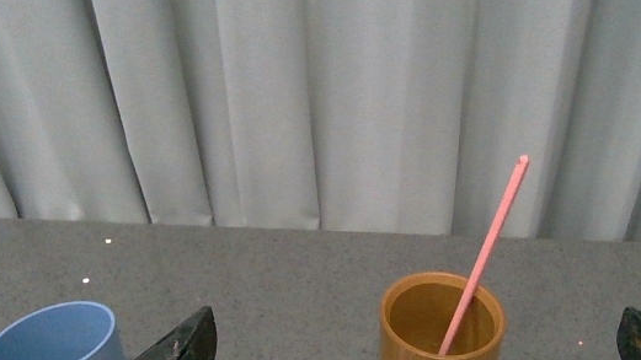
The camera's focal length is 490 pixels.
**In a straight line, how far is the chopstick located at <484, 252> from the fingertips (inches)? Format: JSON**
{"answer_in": 9.4}

